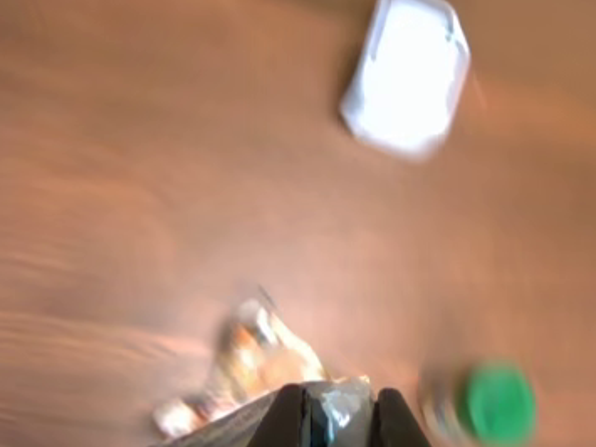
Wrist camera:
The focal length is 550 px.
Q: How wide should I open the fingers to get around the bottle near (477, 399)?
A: Approx. 63 millimetres
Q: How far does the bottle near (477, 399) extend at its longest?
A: Approx. 106 millimetres
